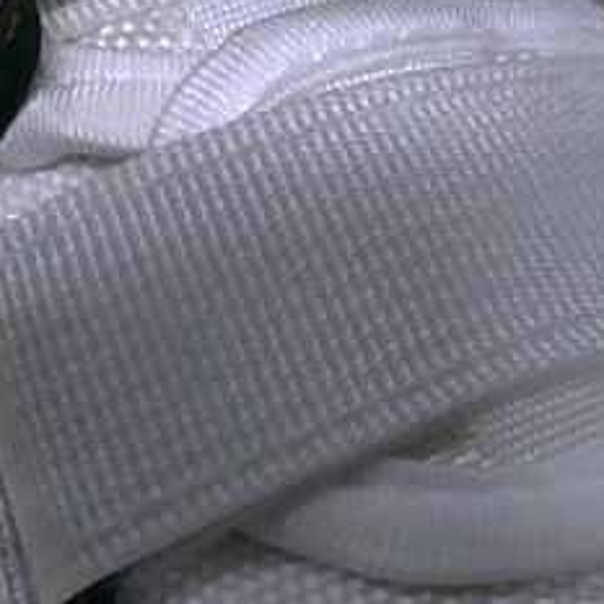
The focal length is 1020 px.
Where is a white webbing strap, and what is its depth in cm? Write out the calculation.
Pixel: (281, 294)
Endpoints: (391, 81), (504, 390)
Apparent size = √((504 − 391)² + (390 − 81)²) = 329 px
Real size ≈ 2.2 cm
Distance from the camera = focal length × real size / apparent size = 1020 × 2.2 / 329 = 6.8 cm
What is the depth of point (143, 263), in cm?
6.4
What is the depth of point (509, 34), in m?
0.074
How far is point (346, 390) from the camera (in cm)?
6.2
